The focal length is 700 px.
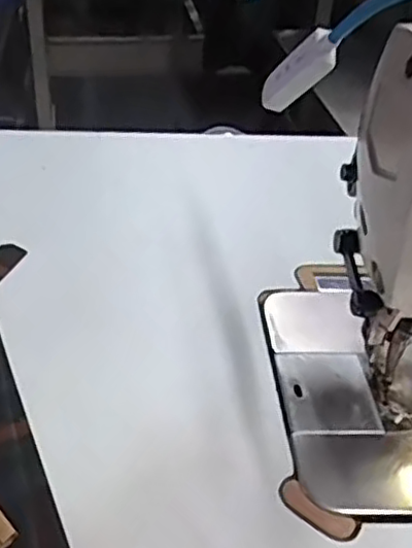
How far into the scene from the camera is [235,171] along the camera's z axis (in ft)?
2.03

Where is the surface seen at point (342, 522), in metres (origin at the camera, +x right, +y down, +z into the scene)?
(0.071, 0.130, 0.370)

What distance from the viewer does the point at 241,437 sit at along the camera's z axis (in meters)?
0.41

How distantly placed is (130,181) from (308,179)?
0.500ft

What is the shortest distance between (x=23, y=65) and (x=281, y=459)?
1.71 m

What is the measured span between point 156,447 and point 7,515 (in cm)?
9.3

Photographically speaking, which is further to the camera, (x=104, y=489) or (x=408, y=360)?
(x=408, y=360)

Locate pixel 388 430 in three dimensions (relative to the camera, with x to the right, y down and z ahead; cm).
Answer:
(10.8, 9.3, 42.4)

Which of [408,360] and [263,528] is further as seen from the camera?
[408,360]

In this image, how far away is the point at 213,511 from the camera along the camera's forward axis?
1.204 ft

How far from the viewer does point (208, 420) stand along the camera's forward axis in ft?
1.36

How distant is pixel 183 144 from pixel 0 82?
1.48 meters

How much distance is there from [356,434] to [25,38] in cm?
166.1

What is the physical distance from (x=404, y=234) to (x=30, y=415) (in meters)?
0.23

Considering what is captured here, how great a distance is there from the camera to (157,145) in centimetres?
63.9

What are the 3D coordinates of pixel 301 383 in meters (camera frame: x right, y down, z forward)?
(0.059, 0.069, 0.441)

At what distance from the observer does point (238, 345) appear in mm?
457

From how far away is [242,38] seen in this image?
5.387ft

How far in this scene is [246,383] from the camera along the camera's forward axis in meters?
0.43

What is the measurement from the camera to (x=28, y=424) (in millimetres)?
394
